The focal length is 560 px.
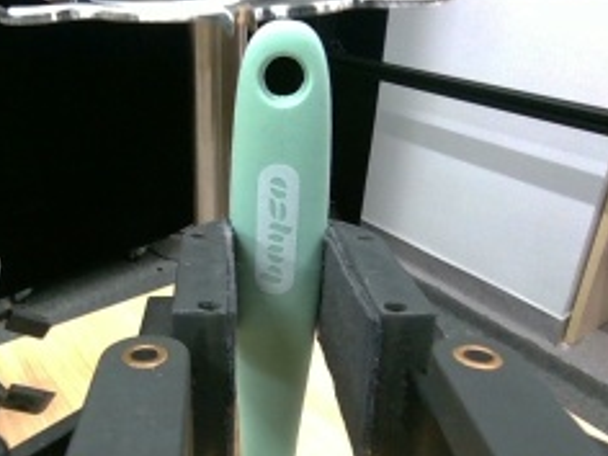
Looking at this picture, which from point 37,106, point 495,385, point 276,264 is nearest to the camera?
point 495,385

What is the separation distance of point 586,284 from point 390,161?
2.182ft

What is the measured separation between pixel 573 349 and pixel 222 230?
5.604 ft

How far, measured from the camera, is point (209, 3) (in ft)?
0.44

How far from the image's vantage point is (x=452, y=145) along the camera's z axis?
5.540 feet

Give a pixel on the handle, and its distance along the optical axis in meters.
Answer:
(274, 220), 0.097 meters

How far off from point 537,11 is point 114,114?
1094 mm

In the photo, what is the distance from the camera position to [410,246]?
191.6 centimetres

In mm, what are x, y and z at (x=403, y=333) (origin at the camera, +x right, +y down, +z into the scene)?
(13, 14, 76)

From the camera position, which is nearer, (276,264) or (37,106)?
(276,264)

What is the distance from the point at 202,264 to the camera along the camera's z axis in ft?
0.28

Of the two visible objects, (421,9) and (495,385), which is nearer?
(495,385)

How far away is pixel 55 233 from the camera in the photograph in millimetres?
1516

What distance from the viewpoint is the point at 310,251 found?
0.332ft

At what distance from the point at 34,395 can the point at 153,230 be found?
1.28m

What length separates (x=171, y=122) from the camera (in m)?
1.64

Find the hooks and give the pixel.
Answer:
[70,3]

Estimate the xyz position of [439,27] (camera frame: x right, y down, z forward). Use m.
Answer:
(0.365, -0.555, 1.610)

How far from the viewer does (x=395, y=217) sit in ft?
6.35
